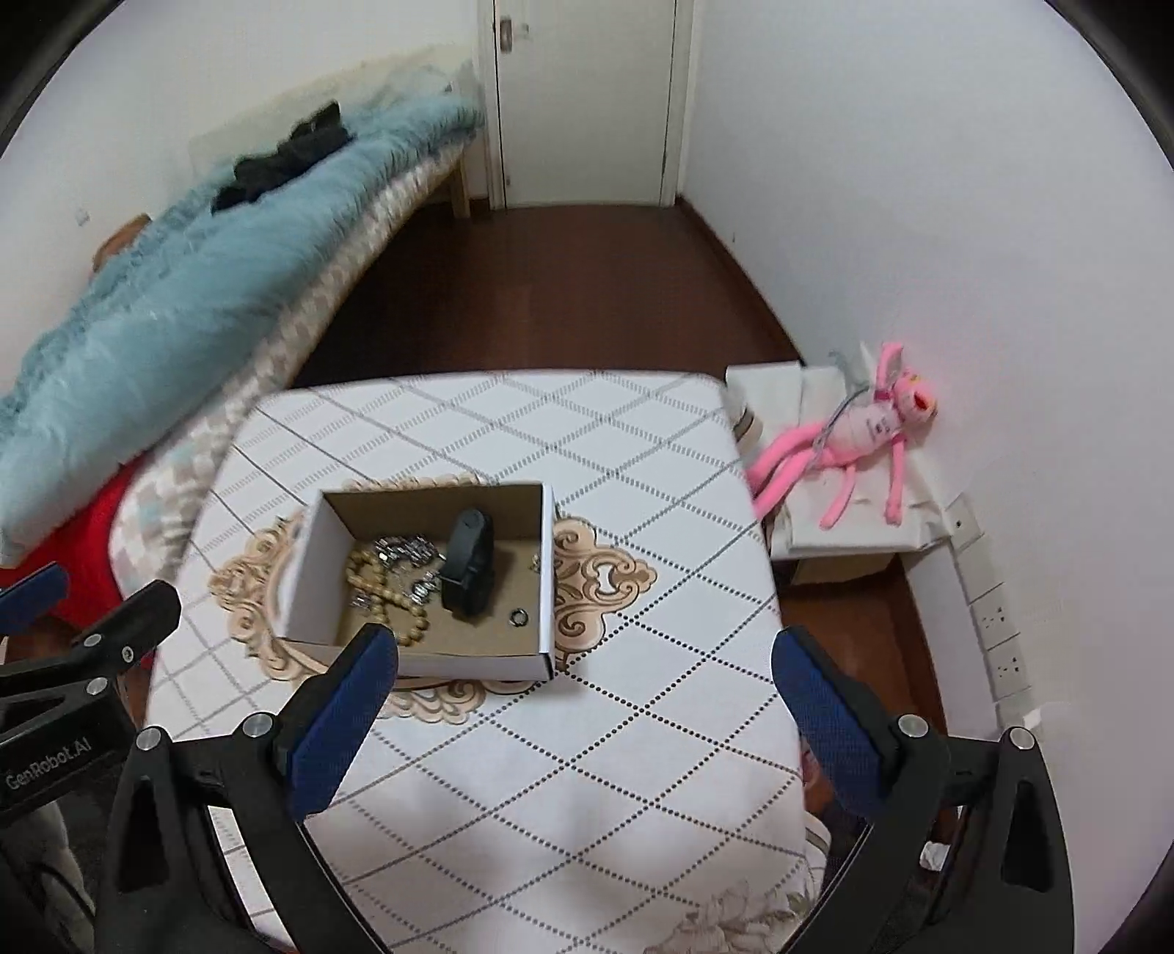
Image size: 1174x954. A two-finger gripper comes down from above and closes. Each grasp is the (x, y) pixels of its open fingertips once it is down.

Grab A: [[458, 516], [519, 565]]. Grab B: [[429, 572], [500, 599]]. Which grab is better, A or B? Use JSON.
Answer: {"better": "B", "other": "blocked"}

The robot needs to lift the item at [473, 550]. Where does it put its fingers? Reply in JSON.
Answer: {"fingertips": [[439, 544], [508, 586]]}

